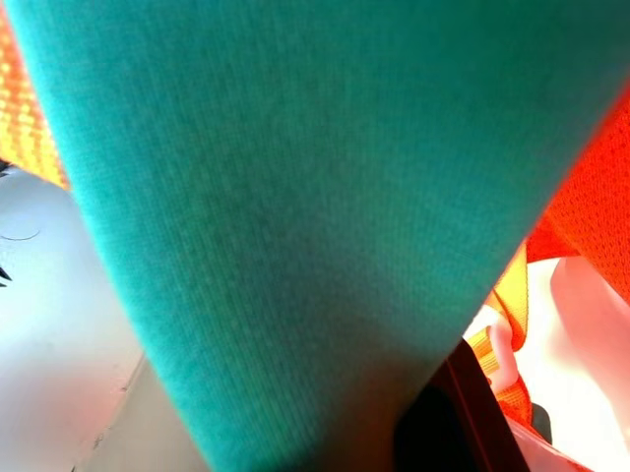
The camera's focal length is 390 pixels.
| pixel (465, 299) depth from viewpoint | 6.0 centimeters |
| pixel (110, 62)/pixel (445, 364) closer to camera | Pixel (110, 62) |
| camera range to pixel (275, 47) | 4.8 centimeters |
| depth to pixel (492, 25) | 5.1 centimeters |
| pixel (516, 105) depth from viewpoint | 5.5 centimeters |
